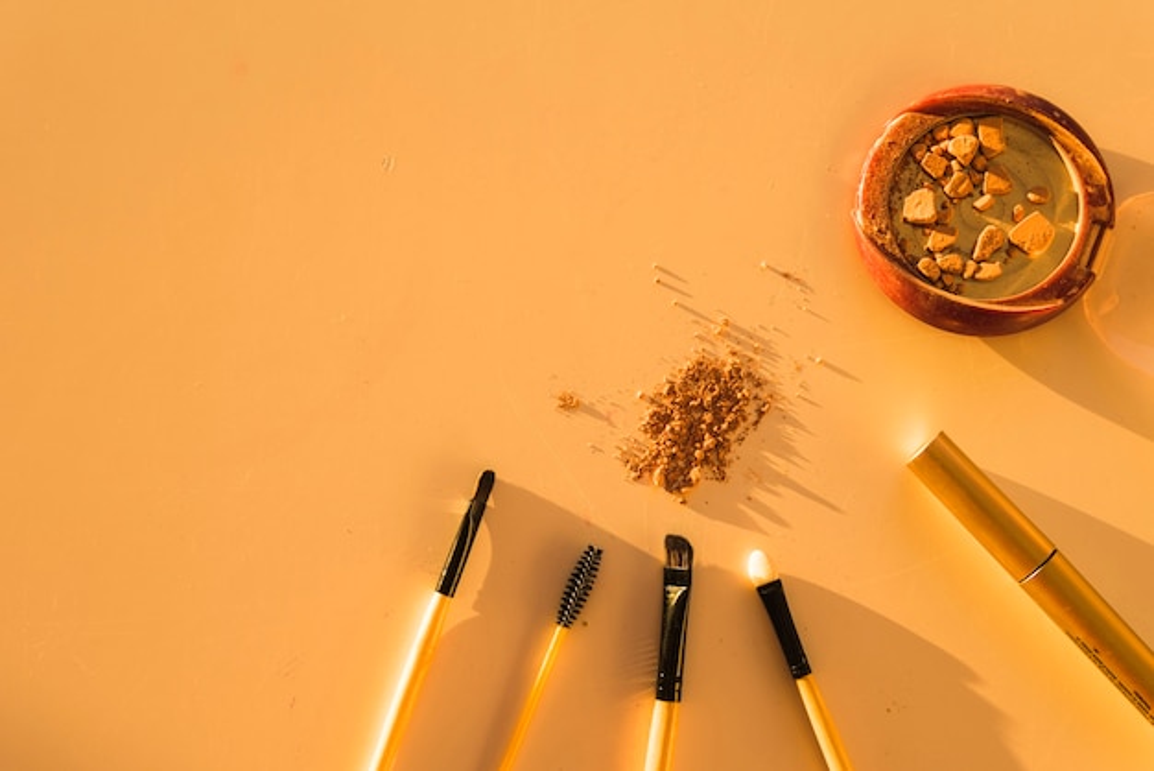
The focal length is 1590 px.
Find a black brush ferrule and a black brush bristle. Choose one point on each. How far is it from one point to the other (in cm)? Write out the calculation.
Black brush ferrule: pixel (673, 635), depth ≈ 43.8 cm
Black brush bristle: pixel (579, 587), depth ≈ 44.0 cm
Gap across the image ≈ 2.9 cm
Depth gap = 44.0 − 43.8 = 0.2 cm
Distance = √(gap across the image² + depth gap²) = √(2.9² + 0.2²) = 2.9 cm
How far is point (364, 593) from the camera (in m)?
0.447
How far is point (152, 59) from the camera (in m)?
0.458
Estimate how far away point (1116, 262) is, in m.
0.457
